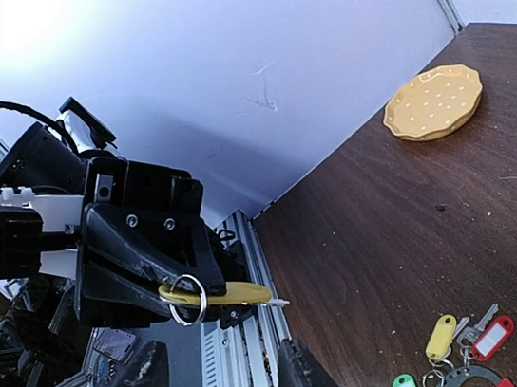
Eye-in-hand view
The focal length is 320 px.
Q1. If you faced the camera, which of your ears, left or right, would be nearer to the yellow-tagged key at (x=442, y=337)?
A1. left

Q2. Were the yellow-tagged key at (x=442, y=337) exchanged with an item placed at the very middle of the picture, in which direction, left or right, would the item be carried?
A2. right

